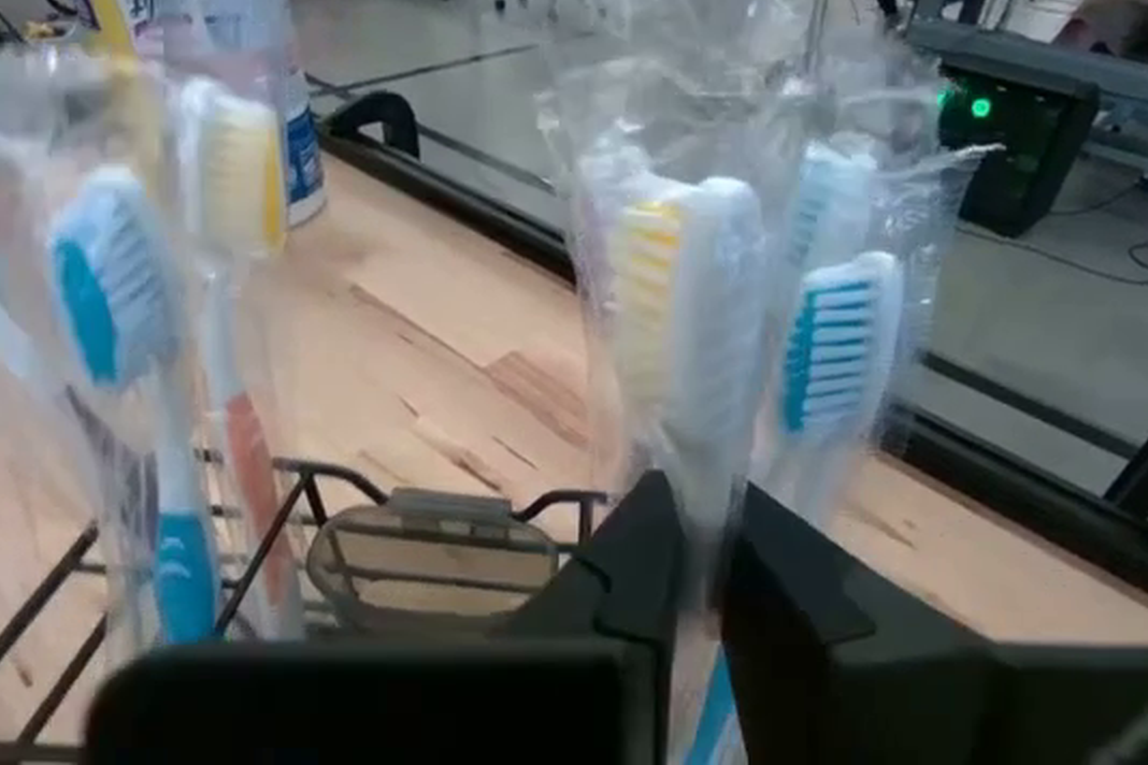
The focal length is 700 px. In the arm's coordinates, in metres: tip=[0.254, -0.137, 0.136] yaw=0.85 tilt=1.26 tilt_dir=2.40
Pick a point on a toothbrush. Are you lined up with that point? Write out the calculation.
Toothbrush: at (108, 246)
Where the gripper would land if it went straight down: (696, 499)
Gap right in the picture ≈ -0.084 m
Gap up in the picture ≈ 0.010 m
Picture right, in the arm's axes = (cos(yaw), sin(yaw)) = (cos(0.85), sin(0.85)) = (0.660, 0.751)
Picture up, in the arm's axes = (-sin(yaw), cos(yaw)) = (-0.751, 0.660)
Move = gap right × picture right + gap up × picture up = -0.084 × (0.660, 0.751) + 0.010 × (-0.751, 0.660) = (-0.063, -0.056) m
Goal = tip + move = (0.254, -0.137) + (-0.063, -0.056) = (0.191, -0.193) m
Length of the move = √((-0.063)² + (-0.056)²) = 0.084 m
Lined up (within 0.02 m)? 0.084 ≥ 0.02, so no
